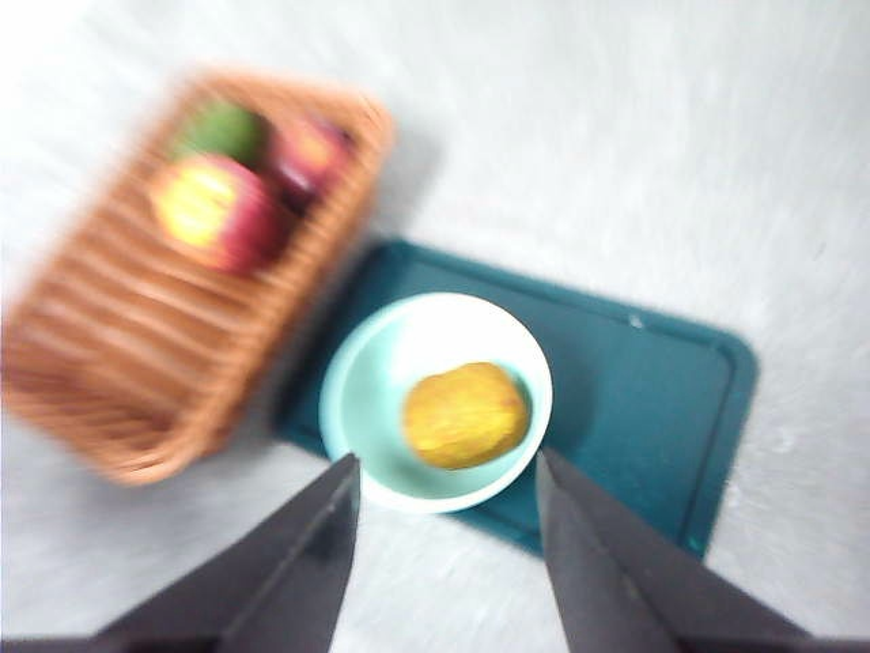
Q: Give the horizontal offset in the image from the fingertips to the dark flat rectangular tray at <639, 410>. Use centimeters. Roughly is fine. Positive means right.
A: 11
Q: Along the gripper's pointing direction, would the teal bowl at <364, 395> lie beyond a 30 centimetres advance? Answer yes or no.
A: No.
Q: Looking at the image, how far left or right of the fingertips is the orange-brown fruit at <465, 415> (centimeters)? Roughly is fine. Positive means right.
A: 1
